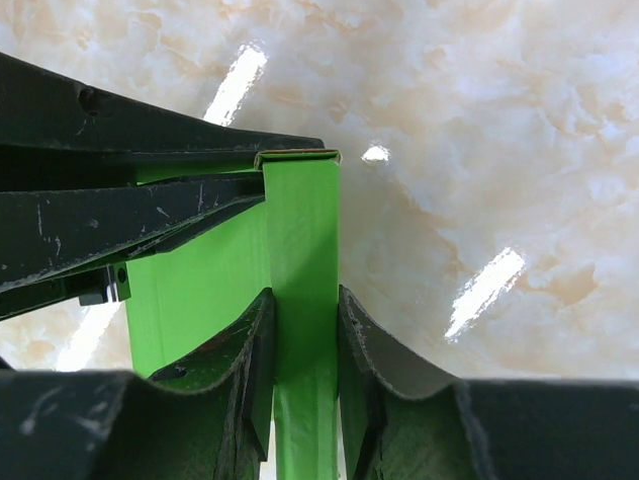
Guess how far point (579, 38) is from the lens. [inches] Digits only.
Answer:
6.3
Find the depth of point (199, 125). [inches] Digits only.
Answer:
4.8
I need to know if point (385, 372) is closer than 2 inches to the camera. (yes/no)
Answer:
No
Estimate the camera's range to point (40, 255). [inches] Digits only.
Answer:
3.4
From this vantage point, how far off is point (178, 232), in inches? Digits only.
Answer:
5.9
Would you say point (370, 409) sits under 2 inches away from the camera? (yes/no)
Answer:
No
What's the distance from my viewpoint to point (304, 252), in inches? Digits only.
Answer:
4.8
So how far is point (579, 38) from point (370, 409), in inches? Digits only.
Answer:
6.9
